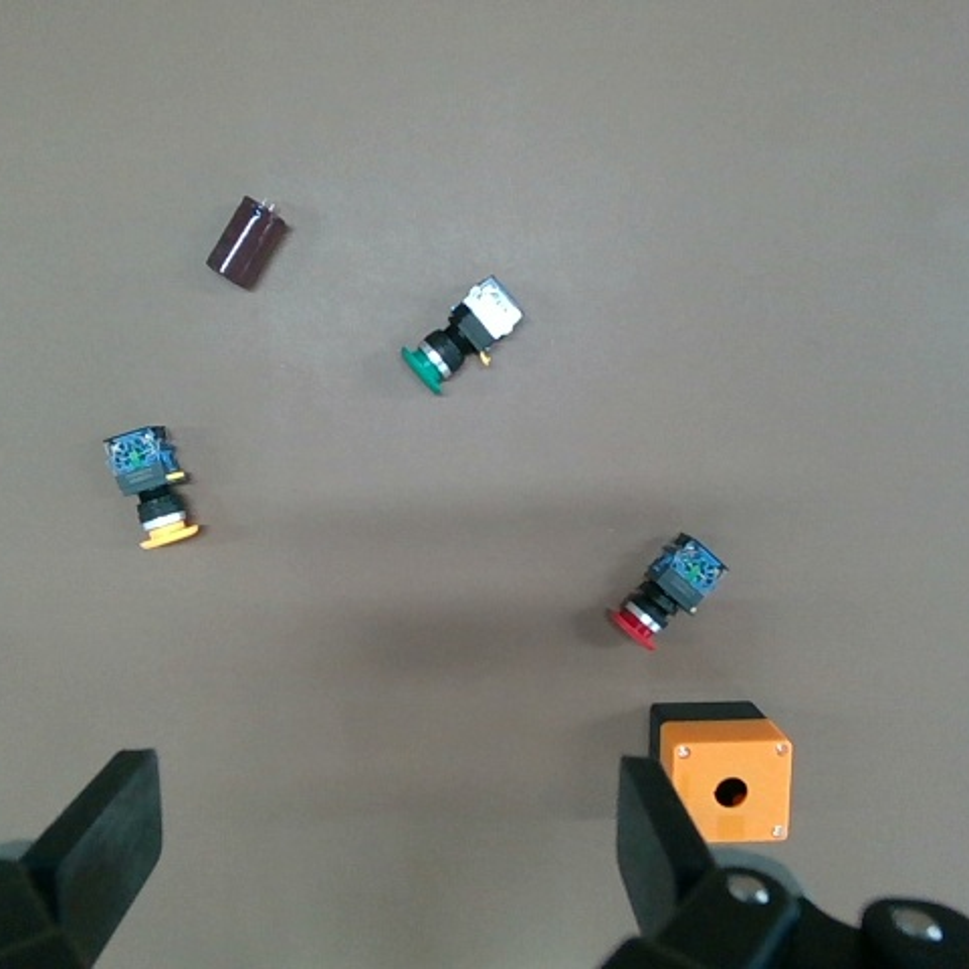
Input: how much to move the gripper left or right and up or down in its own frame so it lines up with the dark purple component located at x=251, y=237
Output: It's 11.0 cm left and 17.9 cm up.
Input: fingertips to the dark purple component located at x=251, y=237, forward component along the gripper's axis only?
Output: 35.4 cm from the fingertips.
